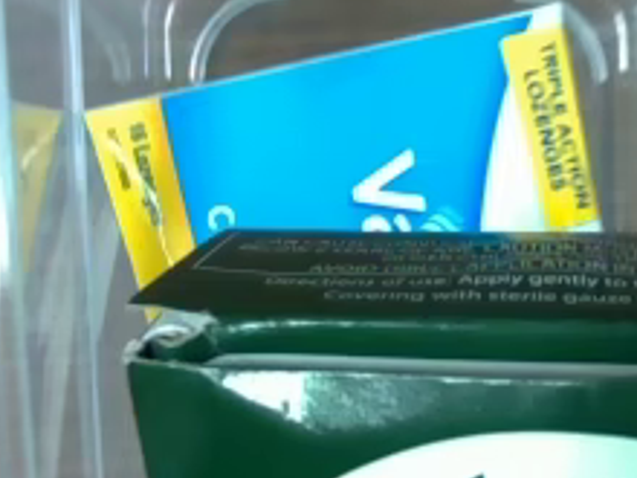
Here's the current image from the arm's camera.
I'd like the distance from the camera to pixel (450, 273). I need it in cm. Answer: 7.9 centimeters or so.
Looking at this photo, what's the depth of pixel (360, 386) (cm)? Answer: Maybe 7.0 centimeters.
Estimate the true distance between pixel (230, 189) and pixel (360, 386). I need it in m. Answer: Approximately 0.101 meters.
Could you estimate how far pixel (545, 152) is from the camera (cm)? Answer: Estimated at 16.4 centimeters.
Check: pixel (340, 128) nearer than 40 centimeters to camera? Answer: Yes
